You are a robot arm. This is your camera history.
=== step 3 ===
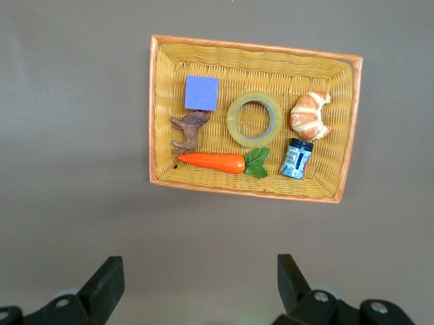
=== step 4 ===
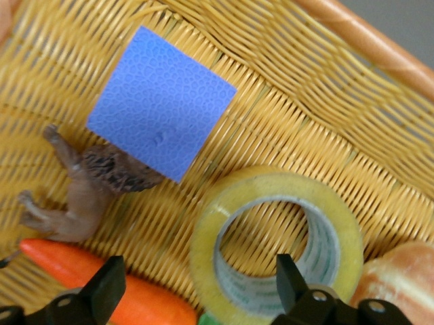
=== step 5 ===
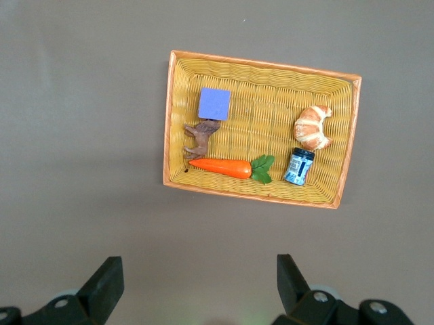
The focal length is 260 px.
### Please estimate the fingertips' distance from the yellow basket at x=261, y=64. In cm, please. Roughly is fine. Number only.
45

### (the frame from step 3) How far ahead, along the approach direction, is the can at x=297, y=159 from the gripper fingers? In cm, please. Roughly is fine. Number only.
37

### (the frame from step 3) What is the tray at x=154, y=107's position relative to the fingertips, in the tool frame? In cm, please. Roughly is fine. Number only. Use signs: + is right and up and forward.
[-11, +13, +35]

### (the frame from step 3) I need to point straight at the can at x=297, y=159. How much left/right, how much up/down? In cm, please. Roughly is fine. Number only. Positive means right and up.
[+17, +3]

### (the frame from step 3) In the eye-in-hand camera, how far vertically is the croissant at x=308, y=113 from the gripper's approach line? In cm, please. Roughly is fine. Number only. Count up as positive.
+12

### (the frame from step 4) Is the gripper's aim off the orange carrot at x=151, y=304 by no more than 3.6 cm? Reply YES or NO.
NO

